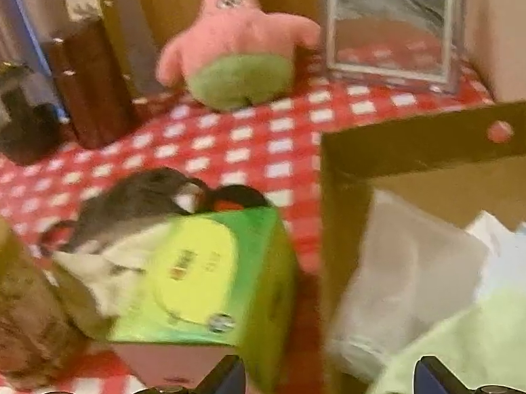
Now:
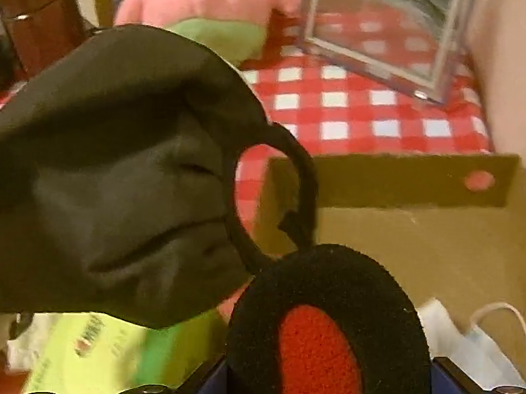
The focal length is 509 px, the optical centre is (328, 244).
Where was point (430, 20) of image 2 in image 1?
[432, 24]
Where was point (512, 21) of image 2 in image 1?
[498, 6]
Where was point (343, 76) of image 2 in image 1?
[366, 91]
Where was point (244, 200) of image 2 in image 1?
[299, 186]
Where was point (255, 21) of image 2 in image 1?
[283, 54]
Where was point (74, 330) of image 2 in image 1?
[168, 262]
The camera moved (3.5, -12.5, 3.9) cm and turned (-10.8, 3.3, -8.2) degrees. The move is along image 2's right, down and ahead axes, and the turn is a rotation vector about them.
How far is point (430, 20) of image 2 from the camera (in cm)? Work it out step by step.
Same point in image 1: (432, 24)
Lens distortion: too large to triangulate
Depth: about 49.6 cm
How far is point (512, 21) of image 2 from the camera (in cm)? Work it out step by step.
Same point in image 1: (498, 6)
Lens distortion: too large to triangulate
Depth: about 43.3 cm
